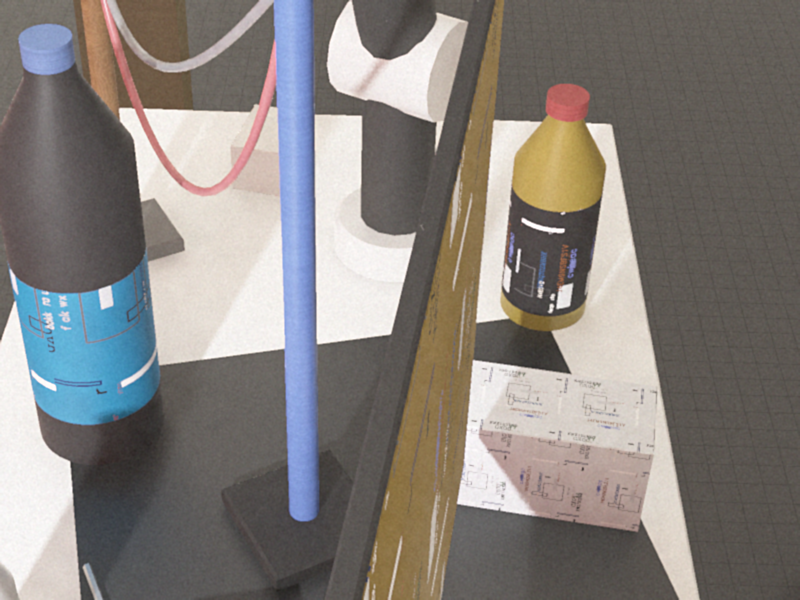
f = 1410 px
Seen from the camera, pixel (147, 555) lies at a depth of nine hundred eighteen millimetres.
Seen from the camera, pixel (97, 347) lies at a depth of nine hundred ten millimetres.
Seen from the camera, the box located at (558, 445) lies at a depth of nine hundred seven millimetres.
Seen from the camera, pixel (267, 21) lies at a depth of two thousand six hundred eighty-four millimetres.
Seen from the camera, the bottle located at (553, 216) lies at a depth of one thousand twenty-nine millimetres.
